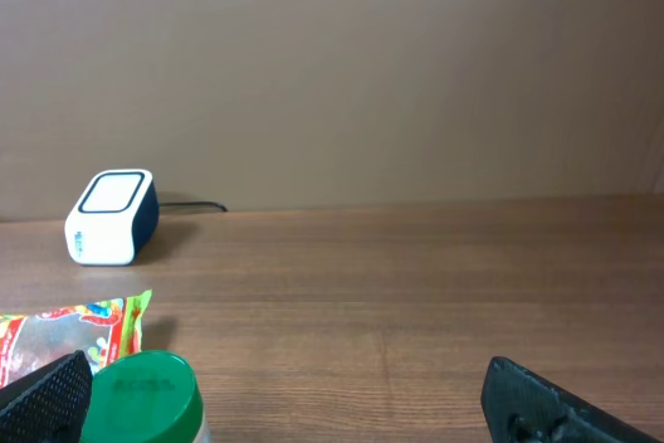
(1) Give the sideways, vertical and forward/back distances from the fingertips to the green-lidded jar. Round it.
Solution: Left: 7 cm; down: 10 cm; forward: 7 cm
